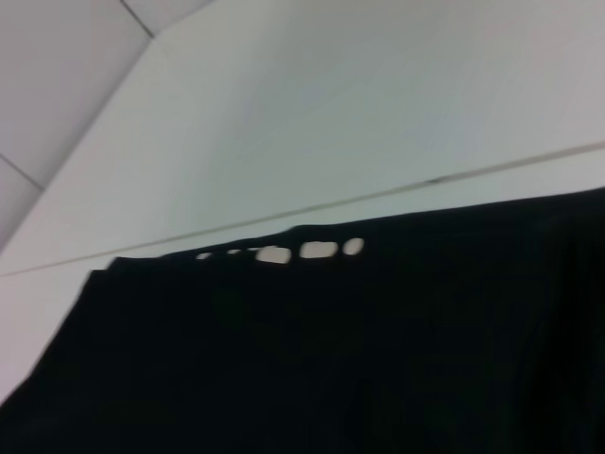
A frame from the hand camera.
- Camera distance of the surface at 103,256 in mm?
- 653 millimeters
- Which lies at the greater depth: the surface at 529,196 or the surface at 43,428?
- The surface at 43,428
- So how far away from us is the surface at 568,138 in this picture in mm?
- 367 millimeters
